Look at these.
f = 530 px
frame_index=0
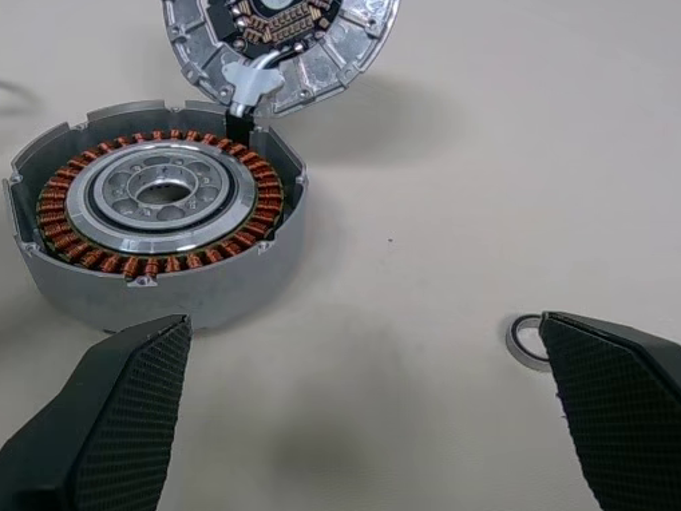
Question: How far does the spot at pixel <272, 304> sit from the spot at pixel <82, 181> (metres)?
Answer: 0.073

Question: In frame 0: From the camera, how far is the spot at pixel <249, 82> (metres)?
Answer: 0.190

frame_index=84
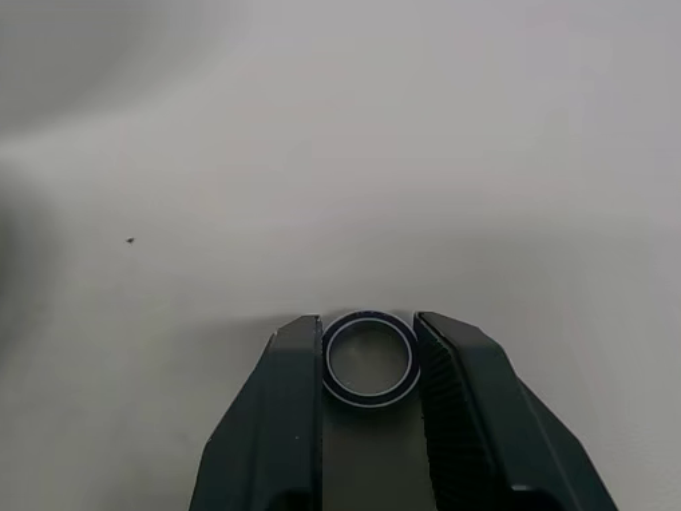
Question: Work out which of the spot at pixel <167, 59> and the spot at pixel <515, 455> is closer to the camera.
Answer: spot at pixel <515, 455>

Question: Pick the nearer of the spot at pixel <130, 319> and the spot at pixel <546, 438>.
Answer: spot at pixel <546, 438>

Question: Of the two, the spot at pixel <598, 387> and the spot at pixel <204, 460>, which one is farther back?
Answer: spot at pixel <598, 387>

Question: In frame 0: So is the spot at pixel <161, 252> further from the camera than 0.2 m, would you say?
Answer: no

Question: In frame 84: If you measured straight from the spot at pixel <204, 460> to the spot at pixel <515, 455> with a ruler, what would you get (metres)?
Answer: 0.037

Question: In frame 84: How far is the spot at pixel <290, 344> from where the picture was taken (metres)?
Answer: 0.077

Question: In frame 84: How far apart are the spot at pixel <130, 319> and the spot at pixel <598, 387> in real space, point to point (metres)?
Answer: 0.089

